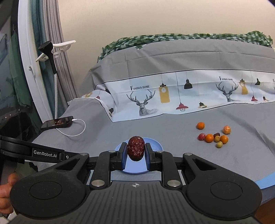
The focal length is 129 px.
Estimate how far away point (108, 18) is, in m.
0.845
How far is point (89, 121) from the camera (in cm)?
59.2
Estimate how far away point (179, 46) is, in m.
0.742
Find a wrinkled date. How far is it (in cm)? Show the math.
Position in the image: (135, 148)
Edges: (135, 161), (136, 136)
Apparent size = √((136 − 135)² + (161 − 136)²) = 25 px
True size ≈ 2.7 cm
Distance from the camera = focal length × true size / apparent size = 129 × 2.7 / 25 = 13.9 cm
